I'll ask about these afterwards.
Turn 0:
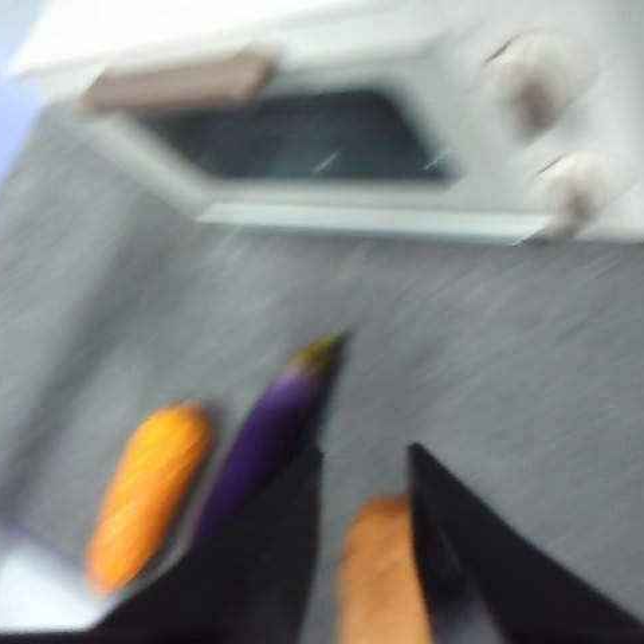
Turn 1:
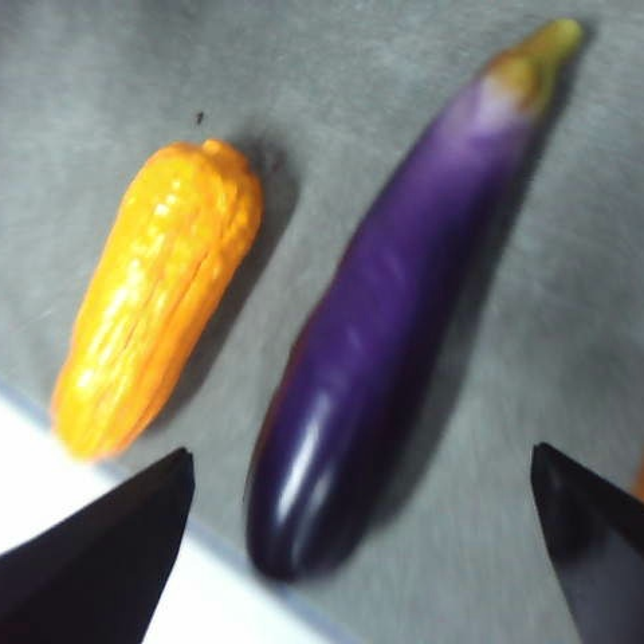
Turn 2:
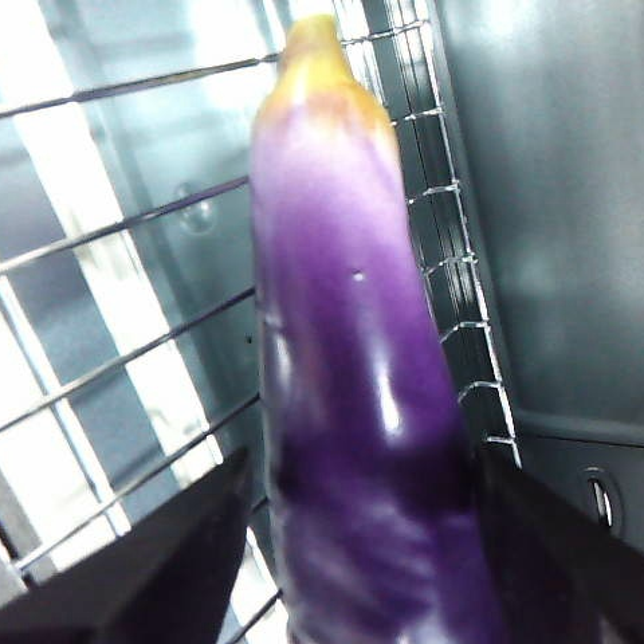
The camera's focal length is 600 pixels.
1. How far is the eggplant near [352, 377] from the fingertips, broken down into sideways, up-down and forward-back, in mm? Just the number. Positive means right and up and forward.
-3, 24, -9
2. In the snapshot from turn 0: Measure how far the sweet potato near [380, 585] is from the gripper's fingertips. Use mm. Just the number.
187
